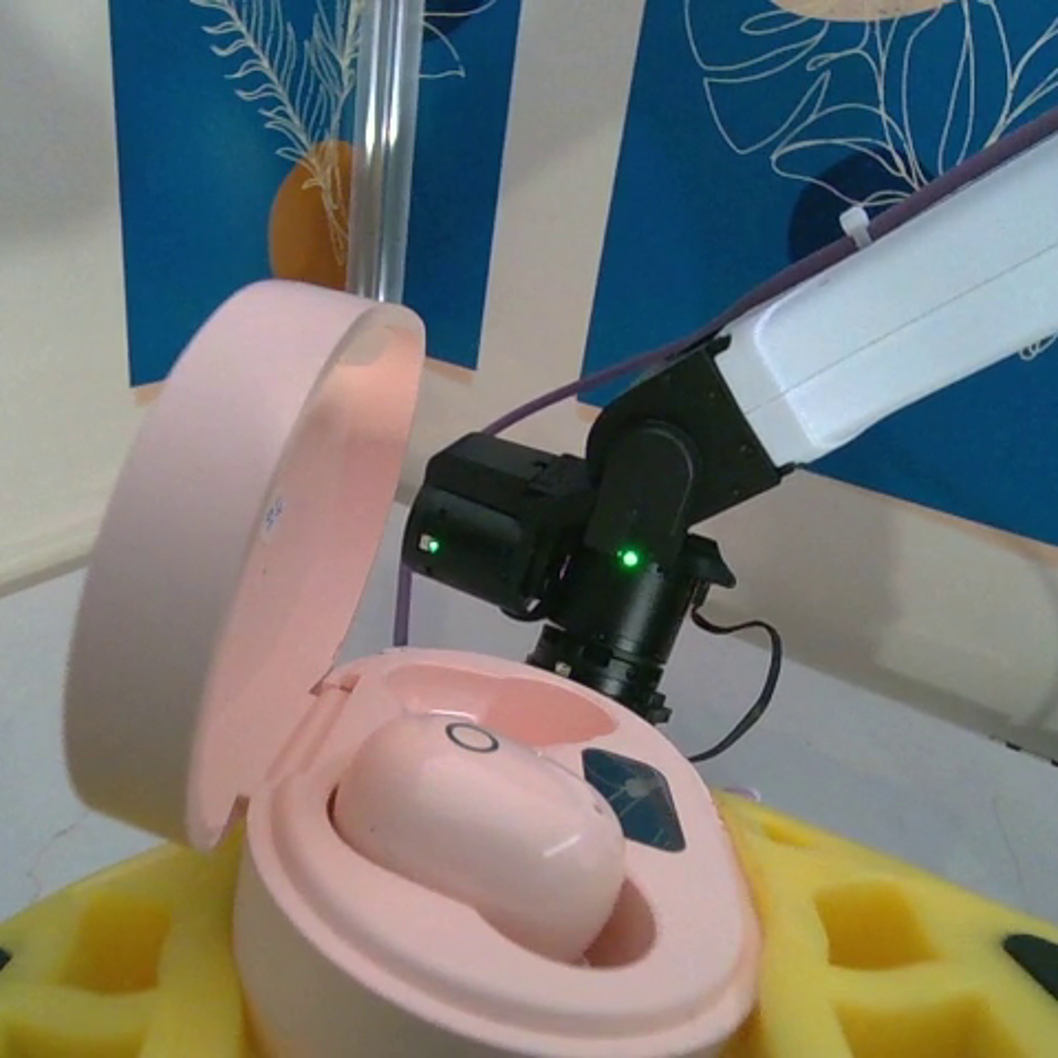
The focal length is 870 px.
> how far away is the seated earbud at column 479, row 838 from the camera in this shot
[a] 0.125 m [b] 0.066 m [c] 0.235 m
b
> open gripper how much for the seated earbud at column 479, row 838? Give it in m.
0.014 m
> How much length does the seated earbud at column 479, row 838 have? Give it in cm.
2.4 cm
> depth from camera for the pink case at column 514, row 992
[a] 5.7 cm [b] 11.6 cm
a
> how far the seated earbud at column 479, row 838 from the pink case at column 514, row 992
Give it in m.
0.011 m
